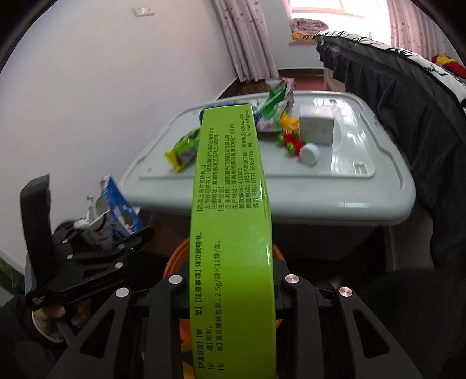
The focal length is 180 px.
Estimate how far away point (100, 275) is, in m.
0.105
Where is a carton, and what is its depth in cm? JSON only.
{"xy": [116, 210], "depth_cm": 15.1}
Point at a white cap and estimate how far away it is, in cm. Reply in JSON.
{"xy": [309, 154], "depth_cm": 25.7}
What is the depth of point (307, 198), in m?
0.234
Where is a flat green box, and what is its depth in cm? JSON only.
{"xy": [233, 219], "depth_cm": 6.8}
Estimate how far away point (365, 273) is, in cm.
39.1
